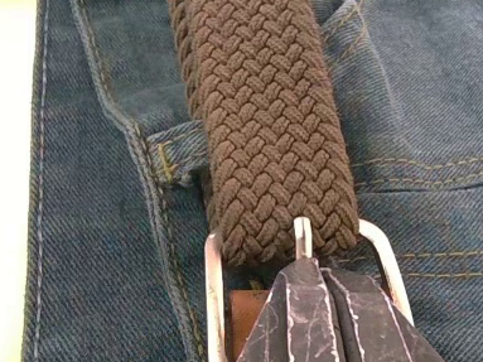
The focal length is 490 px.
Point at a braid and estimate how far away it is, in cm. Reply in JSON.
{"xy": [257, 87], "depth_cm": 11.8}
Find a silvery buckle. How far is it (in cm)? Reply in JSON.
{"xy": [218, 322], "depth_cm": 10.0}
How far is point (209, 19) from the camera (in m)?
0.127
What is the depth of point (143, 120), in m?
0.140
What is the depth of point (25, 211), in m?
0.140
